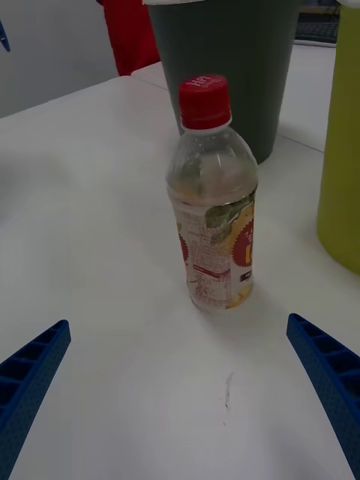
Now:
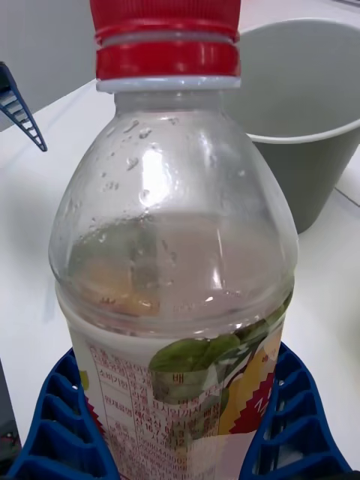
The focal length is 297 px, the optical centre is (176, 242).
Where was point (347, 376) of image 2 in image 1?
[306, 259]
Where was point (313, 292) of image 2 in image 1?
[267, 202]
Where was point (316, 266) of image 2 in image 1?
[269, 185]
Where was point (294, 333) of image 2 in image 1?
hidden
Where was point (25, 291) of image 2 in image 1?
out of view
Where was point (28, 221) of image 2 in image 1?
out of view
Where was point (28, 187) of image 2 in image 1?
out of view
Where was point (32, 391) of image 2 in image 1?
out of view
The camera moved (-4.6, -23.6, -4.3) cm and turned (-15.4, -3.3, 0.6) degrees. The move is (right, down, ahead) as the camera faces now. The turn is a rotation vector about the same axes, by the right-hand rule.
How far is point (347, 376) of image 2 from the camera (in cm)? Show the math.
Match in image 1: (306, 259)
Lens distortion: small
With the camera's turn undone = (306, 259) rotated by (15.4, 3.3, -0.6) degrees = (330, 176)
Disparity in y = 176 - 376 = -200 px
Pixels from centre = 176 - 242 = -66 px
Depth = (focal length * move down - pixels from centre * move ahead) / disparity = (297 * (-23.6) - (-66) * (-4.3)) / (-200) = (-7009.2 - 283.8) / (-200) = -7293 / (-200) = 36.5 cm
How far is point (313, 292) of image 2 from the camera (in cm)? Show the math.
Match in image 1: (267, 202)
Lens distortion: small
With the camera's turn undone = (267, 202) rotated by (15.4, 3.3, -0.6) degrees = (293, 112)
Disparity in y = 112 - 292 = -180 px
Pixels from centre = 112 - 242 = -130 px
Depth = (focal length * move down - pixels from centre * move ahead) / disparity = (297 * (-23.6) - (-130) * (-4.3)) / (-180) = (-7009.2 - 559) / (-180) = -7568.2 / (-180) = 42.0 cm
